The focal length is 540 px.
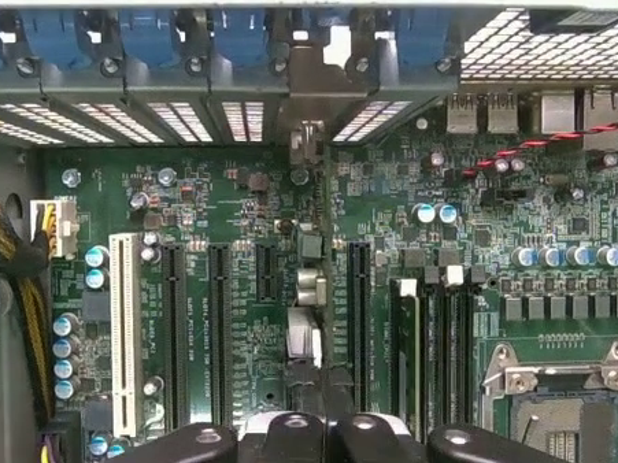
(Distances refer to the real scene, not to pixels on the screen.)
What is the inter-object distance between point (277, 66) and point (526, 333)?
0.184 m

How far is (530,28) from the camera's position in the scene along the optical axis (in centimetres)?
11.8

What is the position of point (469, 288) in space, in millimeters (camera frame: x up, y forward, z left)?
(-25, 236, -69)

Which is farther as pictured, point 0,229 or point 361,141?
point 361,141

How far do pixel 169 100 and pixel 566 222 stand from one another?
19.4cm

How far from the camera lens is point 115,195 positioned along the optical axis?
0.769ft

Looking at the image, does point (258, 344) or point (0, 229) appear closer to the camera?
point (0, 229)

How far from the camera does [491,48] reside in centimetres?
17.0

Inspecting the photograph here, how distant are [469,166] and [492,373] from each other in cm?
9.5

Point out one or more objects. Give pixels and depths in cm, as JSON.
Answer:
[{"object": "motherboard", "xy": [469, 258], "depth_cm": 24.9}, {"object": "CPU socket", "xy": [565, 400], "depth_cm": 25.3}, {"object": "gpu", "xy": [317, 244], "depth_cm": 18.8}]

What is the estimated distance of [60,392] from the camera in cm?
22.8

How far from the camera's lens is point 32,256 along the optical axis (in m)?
0.177

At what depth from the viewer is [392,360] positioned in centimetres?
24.6

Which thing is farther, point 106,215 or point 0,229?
point 106,215

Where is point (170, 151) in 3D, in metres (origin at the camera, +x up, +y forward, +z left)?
(0.036, 0.236, 0.061)

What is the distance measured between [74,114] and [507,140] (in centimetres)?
18.2

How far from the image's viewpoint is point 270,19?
0.414 feet

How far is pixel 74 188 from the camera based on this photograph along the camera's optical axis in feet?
0.764
